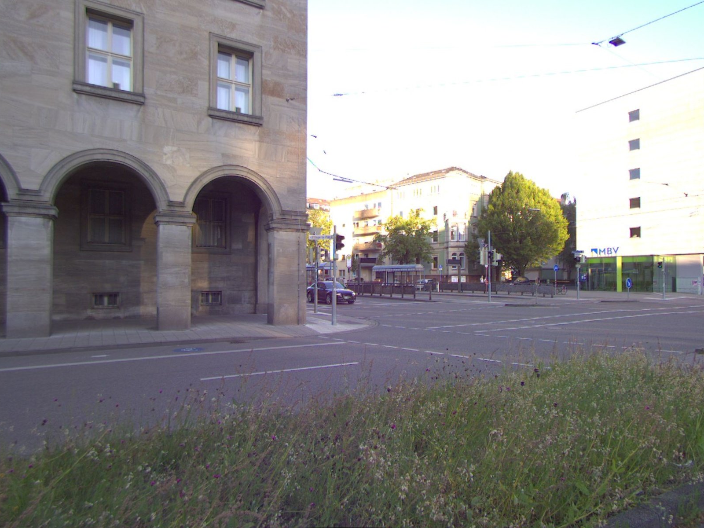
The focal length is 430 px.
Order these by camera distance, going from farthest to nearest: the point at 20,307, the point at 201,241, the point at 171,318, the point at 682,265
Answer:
the point at 682,265
the point at 201,241
the point at 171,318
the point at 20,307

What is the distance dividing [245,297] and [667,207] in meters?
49.9

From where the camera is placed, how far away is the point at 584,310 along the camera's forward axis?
19363 millimetres

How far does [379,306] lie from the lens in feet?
78.1

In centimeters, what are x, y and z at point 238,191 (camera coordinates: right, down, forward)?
(-465, -283, 1764)

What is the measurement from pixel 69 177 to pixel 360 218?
63.3 meters

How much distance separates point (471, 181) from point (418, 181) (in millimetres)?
7989

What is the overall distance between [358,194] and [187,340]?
67236 mm

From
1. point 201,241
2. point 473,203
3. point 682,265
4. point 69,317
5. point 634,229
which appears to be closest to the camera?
point 69,317

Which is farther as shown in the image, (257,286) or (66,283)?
(257,286)

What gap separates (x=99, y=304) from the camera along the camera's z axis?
1524 cm

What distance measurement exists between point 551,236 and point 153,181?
53631 millimetres

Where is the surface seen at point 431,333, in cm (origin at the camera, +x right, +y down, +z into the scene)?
(236, 198, 1279)

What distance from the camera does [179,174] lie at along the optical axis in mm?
13237

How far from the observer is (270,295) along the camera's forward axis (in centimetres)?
1477

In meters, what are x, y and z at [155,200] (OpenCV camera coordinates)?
(-5.86, -1.83, 12.91)

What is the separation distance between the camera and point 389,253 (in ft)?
236

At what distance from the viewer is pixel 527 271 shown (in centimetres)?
7437

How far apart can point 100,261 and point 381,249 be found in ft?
174

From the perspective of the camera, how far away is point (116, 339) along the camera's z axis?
10.9 m

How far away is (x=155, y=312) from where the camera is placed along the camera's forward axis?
43.2ft

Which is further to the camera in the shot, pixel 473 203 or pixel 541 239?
pixel 473 203
